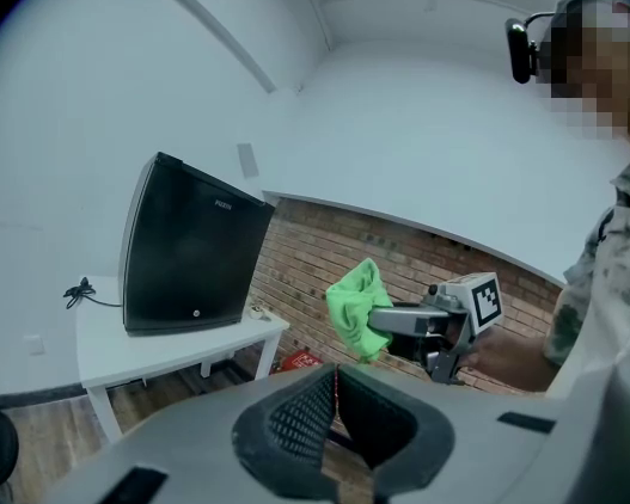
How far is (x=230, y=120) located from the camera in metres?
0.977

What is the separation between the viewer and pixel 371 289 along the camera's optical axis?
0.216 metres

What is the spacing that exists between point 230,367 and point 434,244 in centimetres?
169.1

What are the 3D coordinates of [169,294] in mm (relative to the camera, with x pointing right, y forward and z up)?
(-413, 432, -108)

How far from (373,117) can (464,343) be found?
1.245 m

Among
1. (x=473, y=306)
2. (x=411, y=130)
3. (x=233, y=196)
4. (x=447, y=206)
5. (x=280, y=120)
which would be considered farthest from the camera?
(x=280, y=120)

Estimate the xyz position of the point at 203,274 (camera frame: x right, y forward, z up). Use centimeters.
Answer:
(-34.3, 51.4, -6.2)

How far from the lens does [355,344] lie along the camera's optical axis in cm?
20.4

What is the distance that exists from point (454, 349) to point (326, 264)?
91.6 cm

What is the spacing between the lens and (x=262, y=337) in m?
0.700

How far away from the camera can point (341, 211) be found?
1.095m

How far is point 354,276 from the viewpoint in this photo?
9.15 inches

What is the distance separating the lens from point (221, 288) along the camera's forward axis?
58.1cm

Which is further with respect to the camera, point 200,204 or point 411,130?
point 411,130

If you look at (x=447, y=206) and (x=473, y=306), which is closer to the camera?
(x=473, y=306)

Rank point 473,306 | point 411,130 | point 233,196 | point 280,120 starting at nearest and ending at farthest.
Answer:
point 473,306
point 233,196
point 411,130
point 280,120

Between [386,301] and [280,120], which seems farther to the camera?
[280,120]

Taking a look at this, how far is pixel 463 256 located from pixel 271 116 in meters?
1.578

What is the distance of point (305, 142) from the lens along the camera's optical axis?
1.115 m

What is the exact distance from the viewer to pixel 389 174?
85.1 centimetres

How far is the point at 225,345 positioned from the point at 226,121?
122.3cm

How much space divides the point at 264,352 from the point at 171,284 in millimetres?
606

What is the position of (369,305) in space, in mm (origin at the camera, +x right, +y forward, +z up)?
(66, 202, -64)
